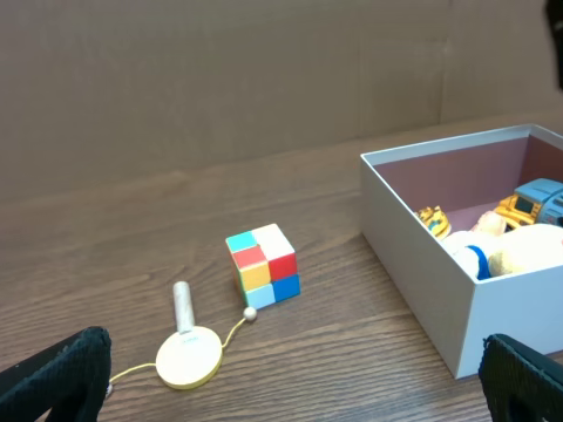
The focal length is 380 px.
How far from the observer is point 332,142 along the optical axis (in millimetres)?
628

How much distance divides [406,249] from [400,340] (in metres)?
0.071

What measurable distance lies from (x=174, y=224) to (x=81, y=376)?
401 millimetres

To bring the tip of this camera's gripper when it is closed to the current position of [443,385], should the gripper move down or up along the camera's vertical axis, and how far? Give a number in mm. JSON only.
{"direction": "down", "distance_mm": 86}

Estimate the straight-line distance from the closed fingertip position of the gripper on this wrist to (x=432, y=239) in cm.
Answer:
18.3

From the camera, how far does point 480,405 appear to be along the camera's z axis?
241 millimetres

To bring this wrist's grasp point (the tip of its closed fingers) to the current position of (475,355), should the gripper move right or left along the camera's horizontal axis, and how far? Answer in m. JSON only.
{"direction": "right", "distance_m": 0.127}

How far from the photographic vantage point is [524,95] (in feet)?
2.114

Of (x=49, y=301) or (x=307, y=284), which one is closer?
(x=307, y=284)

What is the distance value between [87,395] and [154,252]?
35.6 cm

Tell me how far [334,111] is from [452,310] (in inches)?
16.68

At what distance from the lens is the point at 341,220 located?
0.438m

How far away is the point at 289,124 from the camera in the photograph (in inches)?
23.60

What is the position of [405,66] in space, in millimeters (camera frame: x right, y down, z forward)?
(194, -227, 586)

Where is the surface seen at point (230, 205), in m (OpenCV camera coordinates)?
(-0.066, -0.007, 0.499)

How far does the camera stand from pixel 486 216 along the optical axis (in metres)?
0.322

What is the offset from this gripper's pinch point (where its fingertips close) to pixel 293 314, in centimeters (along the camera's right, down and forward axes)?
(0.8, 5.5, 23.2)

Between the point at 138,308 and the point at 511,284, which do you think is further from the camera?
the point at 138,308

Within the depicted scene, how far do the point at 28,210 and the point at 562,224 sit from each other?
0.642 metres

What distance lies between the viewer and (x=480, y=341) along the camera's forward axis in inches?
9.40

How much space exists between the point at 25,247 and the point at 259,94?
14.43 inches

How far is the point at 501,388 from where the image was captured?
84 millimetres

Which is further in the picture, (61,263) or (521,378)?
(61,263)

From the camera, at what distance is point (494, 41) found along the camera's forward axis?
589 millimetres

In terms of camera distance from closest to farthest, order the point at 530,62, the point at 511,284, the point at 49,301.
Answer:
the point at 511,284 → the point at 49,301 → the point at 530,62

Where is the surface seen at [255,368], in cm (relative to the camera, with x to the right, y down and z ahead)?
(-2.0, 11.9, 28.7)

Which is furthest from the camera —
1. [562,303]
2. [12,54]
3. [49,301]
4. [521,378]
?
[12,54]
